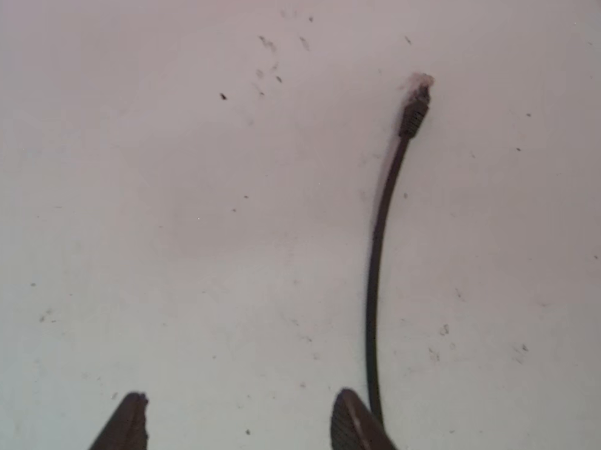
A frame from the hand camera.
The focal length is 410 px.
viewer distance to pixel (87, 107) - 0.269 m
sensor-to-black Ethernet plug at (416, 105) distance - 0.273 m
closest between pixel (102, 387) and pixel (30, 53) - Pixel (102, 387)
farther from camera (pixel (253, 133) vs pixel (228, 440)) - Pixel (253, 133)
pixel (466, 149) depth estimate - 0.281 m
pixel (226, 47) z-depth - 0.290 m
